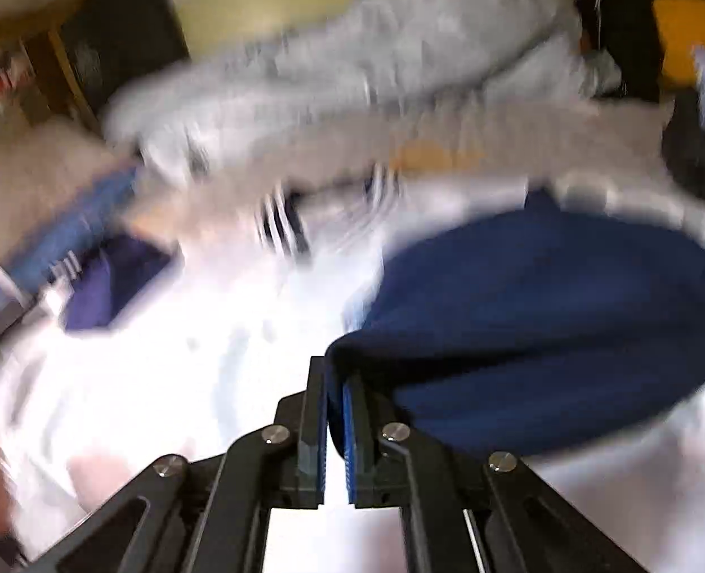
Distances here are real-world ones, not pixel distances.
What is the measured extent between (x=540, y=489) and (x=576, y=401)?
3.40 inches

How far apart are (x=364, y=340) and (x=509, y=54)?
24.11 inches

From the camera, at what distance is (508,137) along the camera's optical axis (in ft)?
1.34

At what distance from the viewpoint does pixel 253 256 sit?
14.53 inches

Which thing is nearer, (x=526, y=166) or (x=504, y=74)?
(x=526, y=166)

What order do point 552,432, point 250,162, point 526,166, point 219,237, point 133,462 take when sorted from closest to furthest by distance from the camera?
point 552,432 → point 133,462 → point 526,166 → point 219,237 → point 250,162

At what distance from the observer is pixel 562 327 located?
0.14 m

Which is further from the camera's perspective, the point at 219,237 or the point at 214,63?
the point at 214,63

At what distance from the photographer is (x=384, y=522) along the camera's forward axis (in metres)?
0.14

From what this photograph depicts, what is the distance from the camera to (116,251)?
43.9cm

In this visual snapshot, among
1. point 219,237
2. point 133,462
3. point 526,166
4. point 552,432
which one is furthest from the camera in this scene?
point 219,237

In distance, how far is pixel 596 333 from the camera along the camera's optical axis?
5.37 inches

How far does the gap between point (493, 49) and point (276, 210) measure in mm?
472

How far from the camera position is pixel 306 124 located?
62.5cm

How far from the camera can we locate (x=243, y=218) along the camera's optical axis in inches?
18.33

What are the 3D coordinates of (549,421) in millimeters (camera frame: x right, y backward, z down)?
(83, -120, 57)

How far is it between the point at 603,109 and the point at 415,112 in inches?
13.87

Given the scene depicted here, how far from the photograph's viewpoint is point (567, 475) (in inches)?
4.70

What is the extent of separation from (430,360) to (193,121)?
76.1 centimetres

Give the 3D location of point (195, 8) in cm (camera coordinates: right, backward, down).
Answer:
(-49.2, -75.4, -90.0)

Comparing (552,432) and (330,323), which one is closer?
(552,432)

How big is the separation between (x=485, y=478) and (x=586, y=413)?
90mm

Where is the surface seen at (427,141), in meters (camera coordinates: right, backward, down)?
(0.113, -0.472, -0.213)
